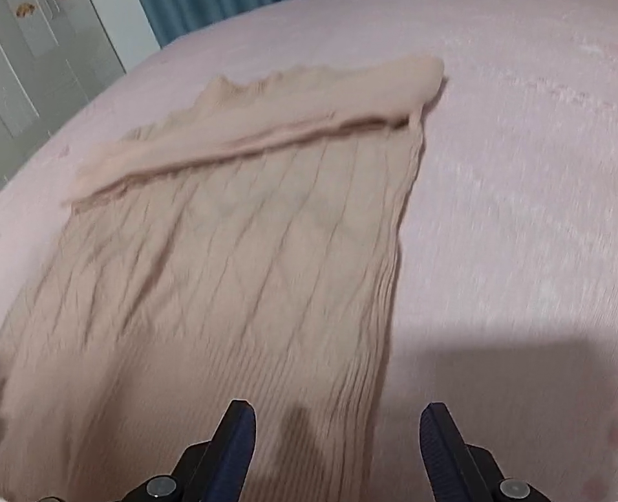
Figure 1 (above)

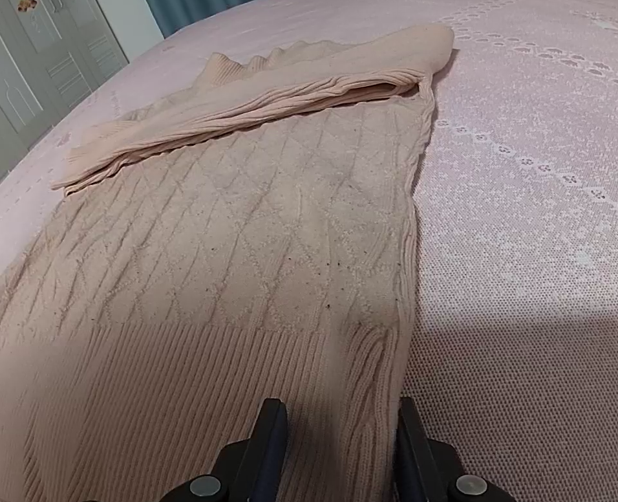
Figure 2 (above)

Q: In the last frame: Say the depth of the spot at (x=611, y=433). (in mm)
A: 84 millimeters
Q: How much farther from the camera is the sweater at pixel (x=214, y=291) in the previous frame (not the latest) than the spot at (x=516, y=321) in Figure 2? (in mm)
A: 84 millimeters
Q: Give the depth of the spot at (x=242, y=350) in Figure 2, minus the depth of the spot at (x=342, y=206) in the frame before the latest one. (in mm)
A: -88 millimeters
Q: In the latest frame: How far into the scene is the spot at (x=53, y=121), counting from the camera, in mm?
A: 1656 millimeters
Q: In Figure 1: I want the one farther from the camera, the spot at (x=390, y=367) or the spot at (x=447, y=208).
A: The spot at (x=447, y=208)
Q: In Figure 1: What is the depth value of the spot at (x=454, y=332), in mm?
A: 158 millimeters
